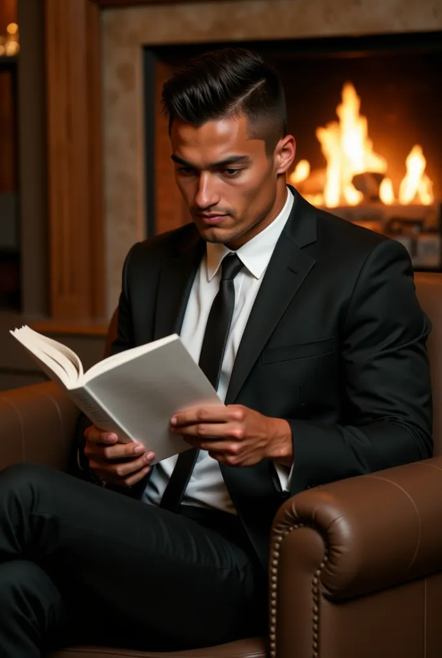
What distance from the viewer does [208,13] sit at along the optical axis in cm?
321

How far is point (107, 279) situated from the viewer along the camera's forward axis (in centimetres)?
347

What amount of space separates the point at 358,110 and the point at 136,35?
0.82 metres

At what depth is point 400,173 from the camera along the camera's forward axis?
11.2ft

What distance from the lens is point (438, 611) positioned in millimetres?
1382

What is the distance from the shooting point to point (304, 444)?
141cm

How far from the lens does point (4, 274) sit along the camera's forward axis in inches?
157

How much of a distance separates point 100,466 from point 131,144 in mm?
2072

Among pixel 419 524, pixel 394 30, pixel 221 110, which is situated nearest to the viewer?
pixel 419 524

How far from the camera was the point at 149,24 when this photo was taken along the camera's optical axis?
3.30m

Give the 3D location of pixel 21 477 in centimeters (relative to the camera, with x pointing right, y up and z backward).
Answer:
(-27, -20, -132)

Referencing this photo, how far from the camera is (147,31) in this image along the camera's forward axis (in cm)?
330

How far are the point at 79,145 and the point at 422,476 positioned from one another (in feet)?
7.51

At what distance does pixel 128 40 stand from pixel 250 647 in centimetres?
247

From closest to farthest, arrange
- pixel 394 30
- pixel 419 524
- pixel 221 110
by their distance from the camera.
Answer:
pixel 419 524 < pixel 221 110 < pixel 394 30

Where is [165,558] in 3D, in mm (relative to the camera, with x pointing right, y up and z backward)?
(-79, -324, -1367)

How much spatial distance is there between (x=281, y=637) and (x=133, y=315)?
0.70 meters

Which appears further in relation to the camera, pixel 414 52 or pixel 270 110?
pixel 414 52

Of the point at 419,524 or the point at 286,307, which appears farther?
the point at 286,307

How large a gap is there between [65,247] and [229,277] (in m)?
1.84

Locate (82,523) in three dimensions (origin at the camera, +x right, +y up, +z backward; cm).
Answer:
(-19, -26, -132)

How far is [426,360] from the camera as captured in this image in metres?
1.57

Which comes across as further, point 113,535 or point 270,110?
point 270,110
